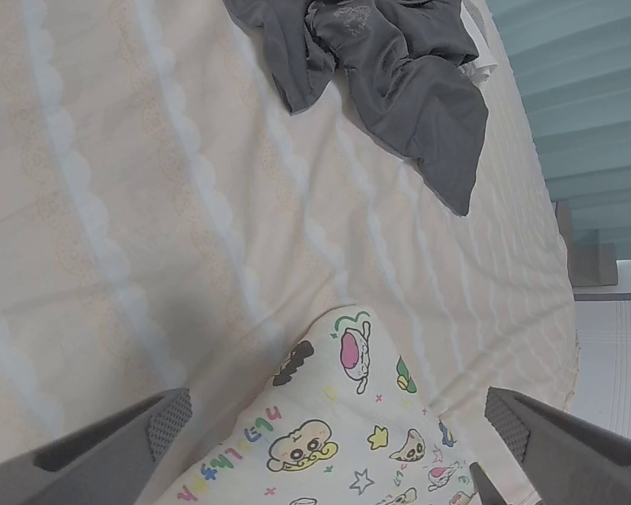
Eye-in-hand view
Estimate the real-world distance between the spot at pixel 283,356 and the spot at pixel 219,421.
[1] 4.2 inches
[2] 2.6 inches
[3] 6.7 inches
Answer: 2
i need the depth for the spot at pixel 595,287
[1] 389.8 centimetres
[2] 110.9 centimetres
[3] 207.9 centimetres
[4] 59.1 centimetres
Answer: 2
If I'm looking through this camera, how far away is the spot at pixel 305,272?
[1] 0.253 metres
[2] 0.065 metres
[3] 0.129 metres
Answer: 1
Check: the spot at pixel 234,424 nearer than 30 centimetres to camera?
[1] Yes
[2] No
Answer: 1
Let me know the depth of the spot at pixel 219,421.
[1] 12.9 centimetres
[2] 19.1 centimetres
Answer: 2
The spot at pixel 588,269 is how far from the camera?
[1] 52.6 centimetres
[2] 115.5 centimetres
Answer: 2
